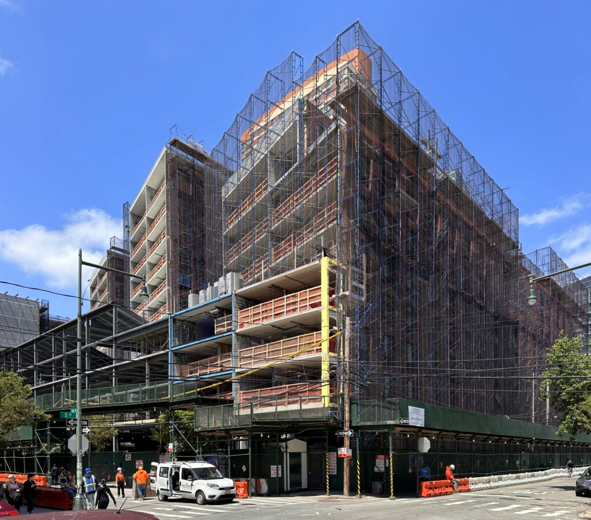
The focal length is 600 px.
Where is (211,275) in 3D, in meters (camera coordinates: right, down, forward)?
(-7.16, 1.28, 50.84)

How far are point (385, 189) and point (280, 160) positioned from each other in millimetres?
8685

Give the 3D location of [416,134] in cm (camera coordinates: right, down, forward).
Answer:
(912, -940, 4472)

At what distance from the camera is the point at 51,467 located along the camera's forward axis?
143 ft

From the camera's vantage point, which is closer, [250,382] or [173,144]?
[250,382]

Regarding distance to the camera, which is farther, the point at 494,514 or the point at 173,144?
the point at 173,144

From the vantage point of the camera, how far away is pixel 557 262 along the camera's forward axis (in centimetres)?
7906

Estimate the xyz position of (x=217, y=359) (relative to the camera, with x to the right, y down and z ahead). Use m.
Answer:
(-6.03, 7.70, 45.97)

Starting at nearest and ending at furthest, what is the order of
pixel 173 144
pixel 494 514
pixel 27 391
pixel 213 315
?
1. pixel 494 514
2. pixel 27 391
3. pixel 213 315
4. pixel 173 144

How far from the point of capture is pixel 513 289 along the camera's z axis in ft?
199

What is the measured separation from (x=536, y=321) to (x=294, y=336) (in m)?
35.6

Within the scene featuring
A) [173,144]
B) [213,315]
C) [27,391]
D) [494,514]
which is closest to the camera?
[494,514]

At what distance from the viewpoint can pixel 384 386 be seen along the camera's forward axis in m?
37.7

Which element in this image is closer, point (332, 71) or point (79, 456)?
point (79, 456)

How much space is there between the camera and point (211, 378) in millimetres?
44281

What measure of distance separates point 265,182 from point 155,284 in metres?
26.0

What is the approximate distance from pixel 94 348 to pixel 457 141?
137 feet

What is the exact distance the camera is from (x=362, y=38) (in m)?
41.3

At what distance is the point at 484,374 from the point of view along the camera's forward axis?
51062 millimetres

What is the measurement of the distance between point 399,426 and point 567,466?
32.0 metres

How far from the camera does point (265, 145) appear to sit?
4819 cm

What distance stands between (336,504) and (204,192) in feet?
128

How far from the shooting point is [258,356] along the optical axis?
4219 cm
